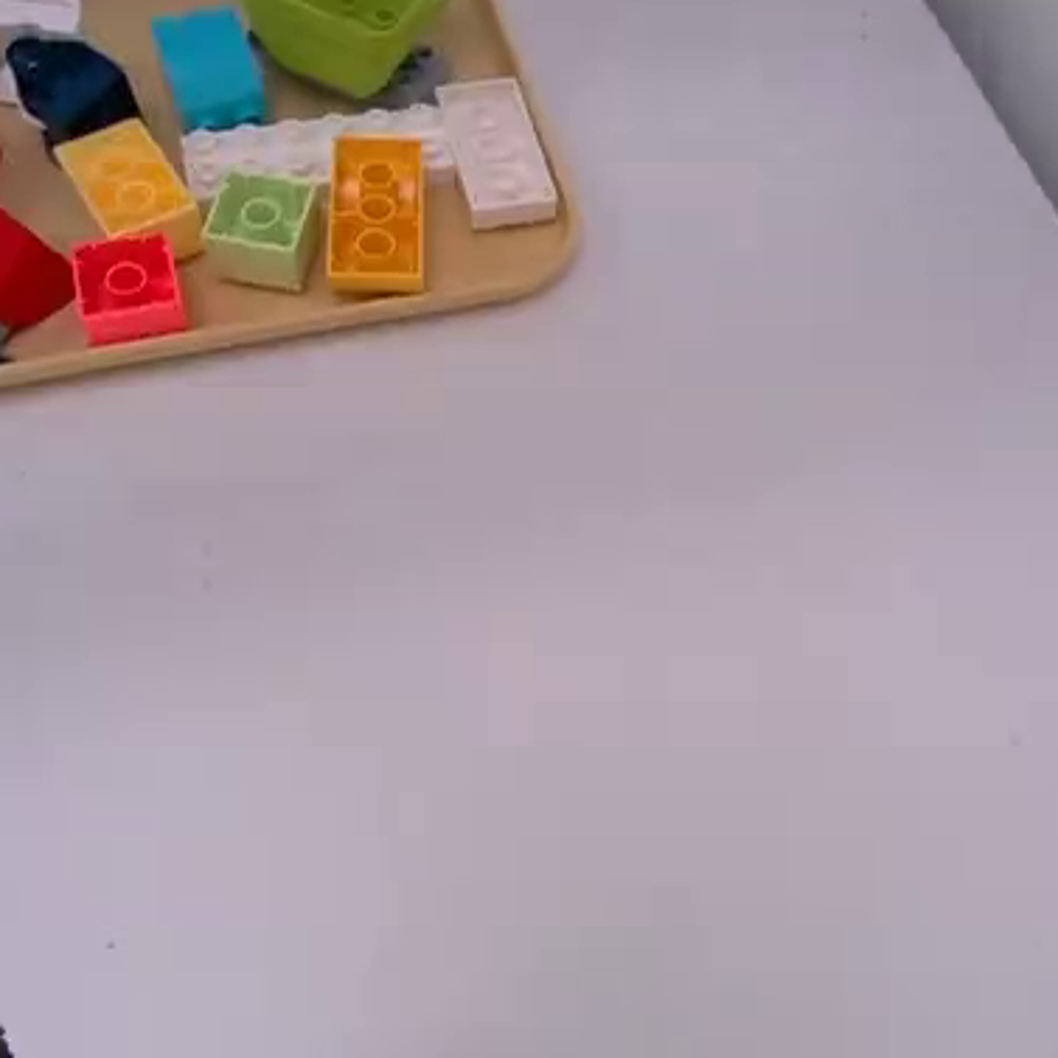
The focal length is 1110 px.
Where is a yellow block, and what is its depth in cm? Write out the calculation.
Pixel: (119, 166)
Edges: (97, 218), (173, 170)
Size in the image = sqrt((173 - 97)^2 + (218 - 170)^2) = 90 px
True size: about 3.1 cm
Distance from the camera = focal length * true size / size in the image = 1110 * 3.1 / 90 = 38.2 cm
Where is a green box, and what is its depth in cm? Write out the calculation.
Pixel: (262, 234)
Edges: (208, 221), (316, 239)
Size in the image = sqrt((316 - 208)^2 + (239 - 221)^2) = 109 px
True size: about 3.7 cm
Distance from the camera = focal length * true size / size in the image = 1110 * 3.7 / 109 = 37.7 cm
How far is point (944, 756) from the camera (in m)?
0.34
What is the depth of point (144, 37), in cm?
43.3
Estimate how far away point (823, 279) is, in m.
0.41
